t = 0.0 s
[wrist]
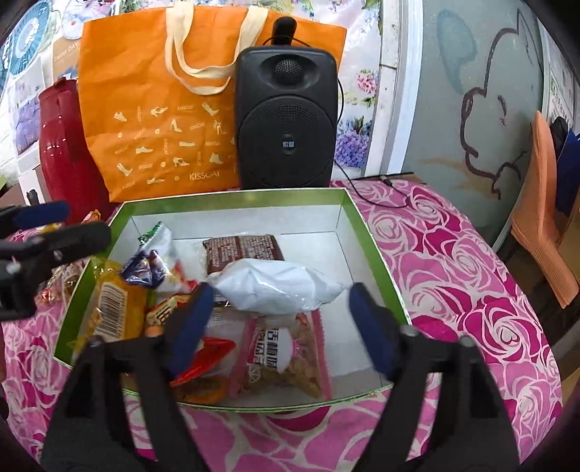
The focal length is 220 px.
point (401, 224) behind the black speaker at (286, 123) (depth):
7.0cm.
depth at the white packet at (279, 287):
14.0cm.
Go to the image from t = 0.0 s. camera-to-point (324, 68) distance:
20.0cm.
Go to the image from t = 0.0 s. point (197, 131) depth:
30.0cm.
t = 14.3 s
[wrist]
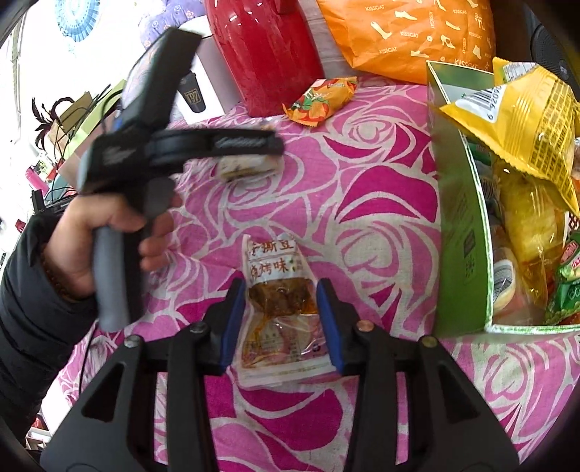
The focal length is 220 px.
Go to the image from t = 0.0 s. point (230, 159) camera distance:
35.0cm.
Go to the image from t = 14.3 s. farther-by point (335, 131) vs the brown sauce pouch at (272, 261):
7.7cm.
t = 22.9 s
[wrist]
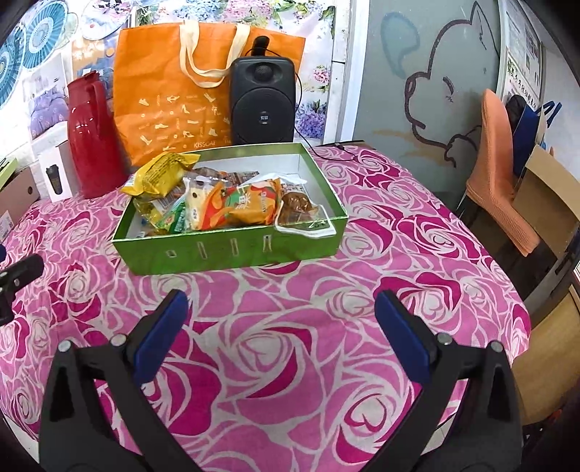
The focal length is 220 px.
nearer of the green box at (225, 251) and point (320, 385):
Point (320, 385).
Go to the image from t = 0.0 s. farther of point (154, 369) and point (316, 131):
Point (316, 131).
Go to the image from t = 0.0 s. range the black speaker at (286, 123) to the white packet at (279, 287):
18.1cm.
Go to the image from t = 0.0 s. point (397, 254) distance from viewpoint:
26.1cm.
